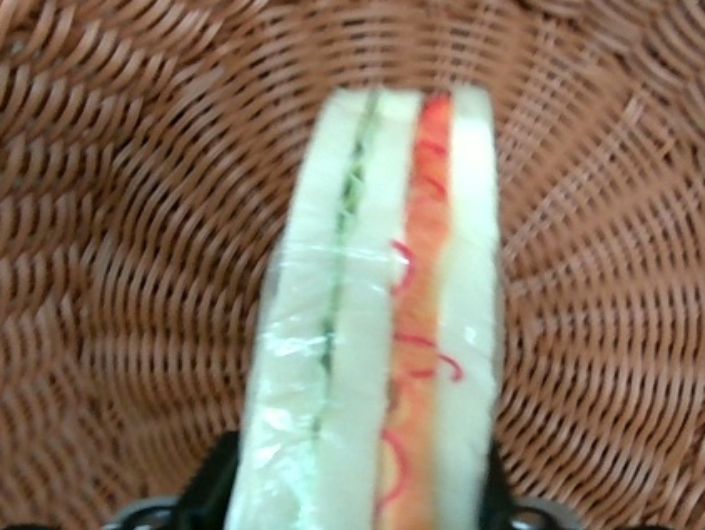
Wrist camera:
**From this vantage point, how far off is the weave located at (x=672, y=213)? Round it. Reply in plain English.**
Roughly 20 centimeters.

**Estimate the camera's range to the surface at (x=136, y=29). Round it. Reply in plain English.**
19 centimeters.

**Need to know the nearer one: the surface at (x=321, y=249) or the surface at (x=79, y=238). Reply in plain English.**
I'd say the surface at (x=321, y=249).

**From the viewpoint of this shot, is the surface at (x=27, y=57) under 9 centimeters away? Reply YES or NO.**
NO

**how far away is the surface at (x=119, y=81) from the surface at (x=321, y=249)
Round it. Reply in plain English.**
approx 9 centimeters

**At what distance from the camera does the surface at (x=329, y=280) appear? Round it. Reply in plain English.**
It's about 15 centimeters away.

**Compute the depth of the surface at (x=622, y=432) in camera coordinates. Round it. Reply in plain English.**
About 22 centimeters from the camera.

